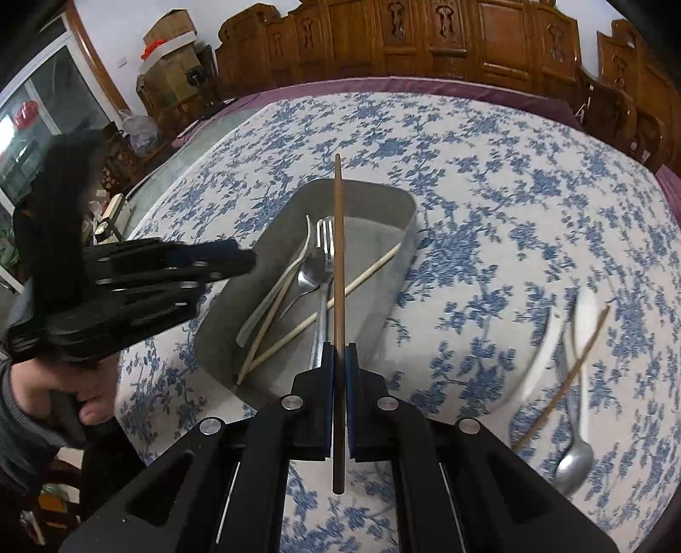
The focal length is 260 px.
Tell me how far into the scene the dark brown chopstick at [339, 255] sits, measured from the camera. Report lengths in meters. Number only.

0.146

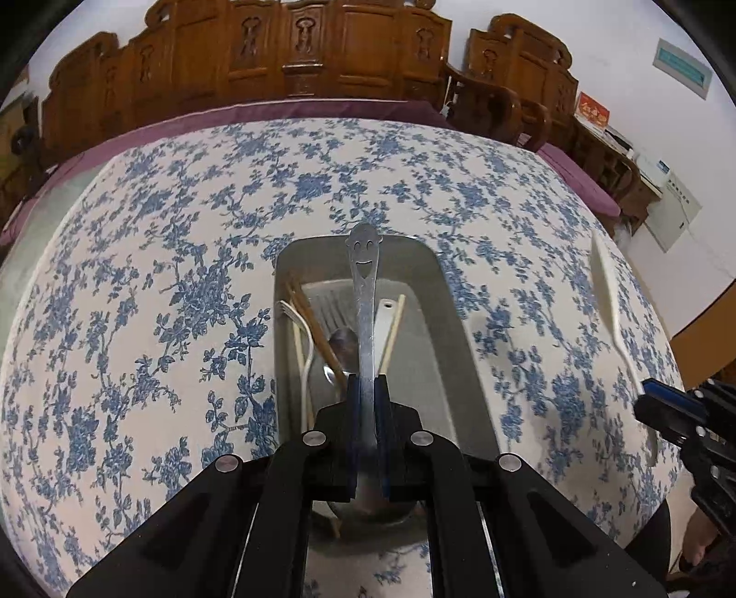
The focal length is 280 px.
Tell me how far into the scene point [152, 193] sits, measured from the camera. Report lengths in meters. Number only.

0.300

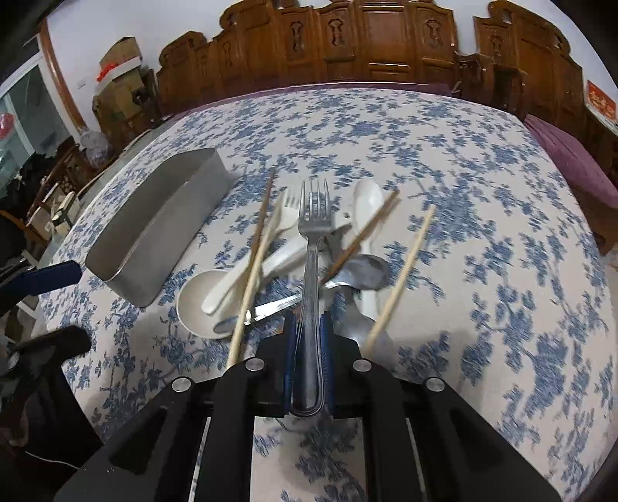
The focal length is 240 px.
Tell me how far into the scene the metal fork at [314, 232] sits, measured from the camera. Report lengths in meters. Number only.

0.187

